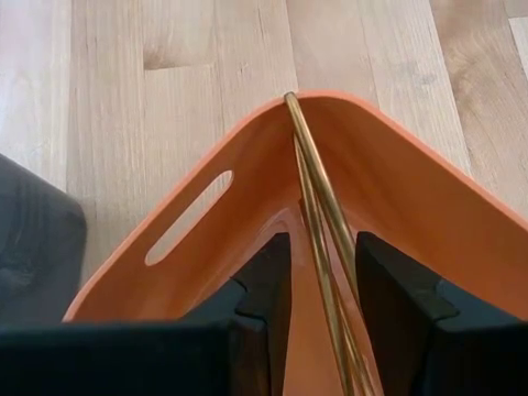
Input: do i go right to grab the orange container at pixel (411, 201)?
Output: yes
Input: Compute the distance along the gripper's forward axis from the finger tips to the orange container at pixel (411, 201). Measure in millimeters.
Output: around 45 millimeters
